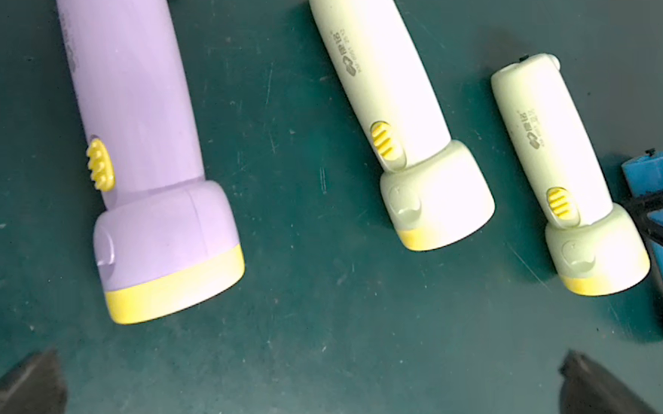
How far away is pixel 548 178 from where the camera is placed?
282 mm

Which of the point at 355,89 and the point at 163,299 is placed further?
the point at 355,89

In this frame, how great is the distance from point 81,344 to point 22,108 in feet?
0.263

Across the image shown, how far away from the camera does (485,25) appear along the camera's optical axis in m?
0.295

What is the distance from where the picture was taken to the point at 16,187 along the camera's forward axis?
0.173 metres

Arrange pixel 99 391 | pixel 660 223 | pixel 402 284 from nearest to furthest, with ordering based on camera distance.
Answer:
pixel 99 391, pixel 402 284, pixel 660 223

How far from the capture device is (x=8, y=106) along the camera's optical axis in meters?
0.170

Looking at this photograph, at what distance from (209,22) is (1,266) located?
114 mm

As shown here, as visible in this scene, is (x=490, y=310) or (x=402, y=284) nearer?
(x=402, y=284)

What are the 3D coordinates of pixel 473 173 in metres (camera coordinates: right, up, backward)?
(0.062, 0.015, -0.224)

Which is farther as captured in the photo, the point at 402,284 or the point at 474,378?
the point at 474,378

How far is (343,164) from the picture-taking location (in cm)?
24.2

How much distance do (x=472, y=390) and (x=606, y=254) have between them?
0.094 m

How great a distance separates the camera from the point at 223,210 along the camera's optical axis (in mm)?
173

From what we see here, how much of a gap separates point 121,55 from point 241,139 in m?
0.067

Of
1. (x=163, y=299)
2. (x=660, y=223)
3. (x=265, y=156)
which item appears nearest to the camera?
(x=163, y=299)

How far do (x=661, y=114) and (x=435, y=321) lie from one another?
259 millimetres

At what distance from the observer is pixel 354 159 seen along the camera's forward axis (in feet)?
0.803

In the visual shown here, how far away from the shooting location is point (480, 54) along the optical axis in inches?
11.45

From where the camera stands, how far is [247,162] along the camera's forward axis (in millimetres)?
216

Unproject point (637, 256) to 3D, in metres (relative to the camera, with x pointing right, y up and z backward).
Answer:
(0.158, -0.021, -0.278)

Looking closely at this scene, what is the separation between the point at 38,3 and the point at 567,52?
12.30 inches

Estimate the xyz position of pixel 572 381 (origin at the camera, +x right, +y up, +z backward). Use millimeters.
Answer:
(44, -28, -102)
